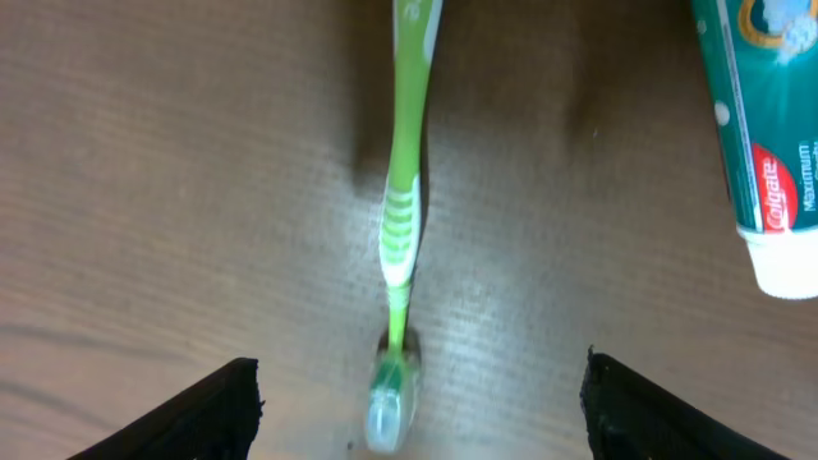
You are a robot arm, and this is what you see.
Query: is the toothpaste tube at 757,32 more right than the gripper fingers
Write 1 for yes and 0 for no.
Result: 1
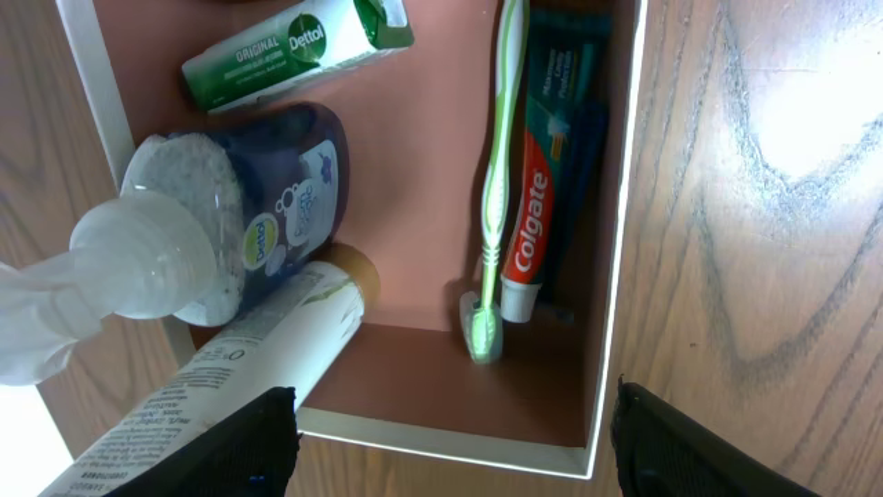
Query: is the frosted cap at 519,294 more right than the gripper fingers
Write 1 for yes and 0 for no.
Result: 1
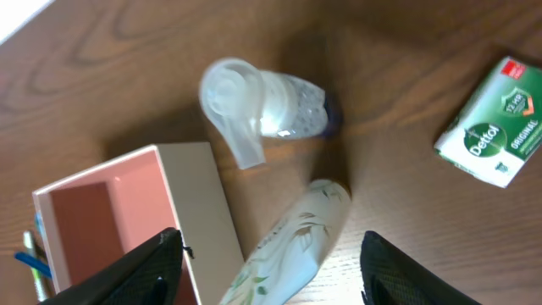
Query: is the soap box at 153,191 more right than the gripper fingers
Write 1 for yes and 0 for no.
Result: 0
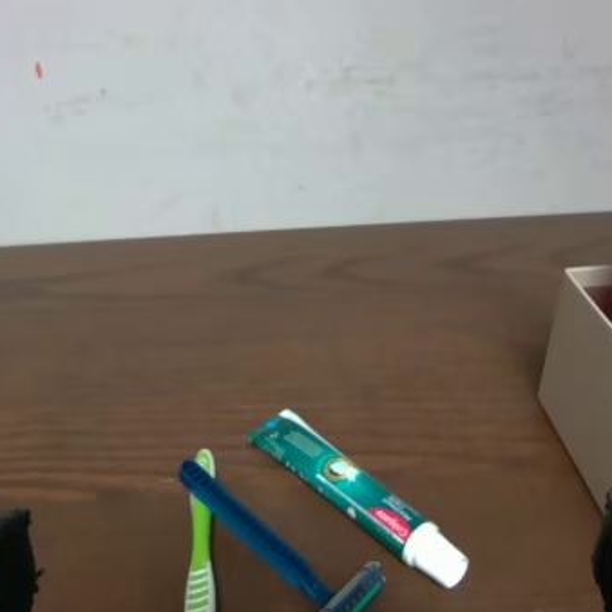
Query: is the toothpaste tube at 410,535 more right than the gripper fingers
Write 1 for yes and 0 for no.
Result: 1
